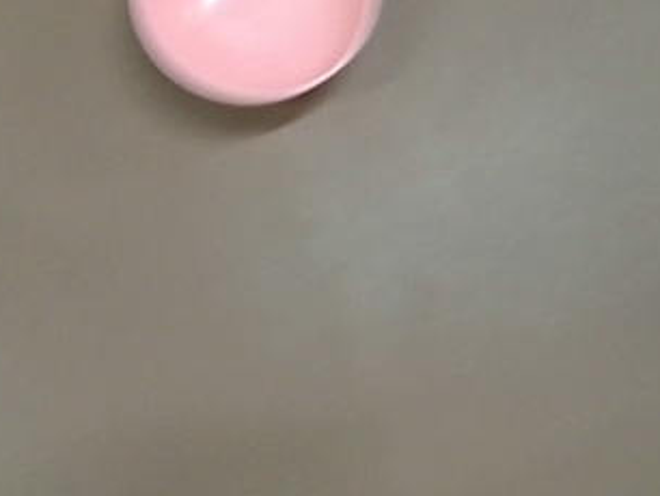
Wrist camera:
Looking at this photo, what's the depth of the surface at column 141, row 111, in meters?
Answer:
0.517 m
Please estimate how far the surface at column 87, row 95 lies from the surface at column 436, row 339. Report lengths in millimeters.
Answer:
263 mm
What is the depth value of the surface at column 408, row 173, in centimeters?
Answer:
51.8 cm
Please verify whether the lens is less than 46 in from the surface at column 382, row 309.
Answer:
yes
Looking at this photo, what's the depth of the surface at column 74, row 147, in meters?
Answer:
0.513 m
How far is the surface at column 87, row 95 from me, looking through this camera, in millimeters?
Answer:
517 mm
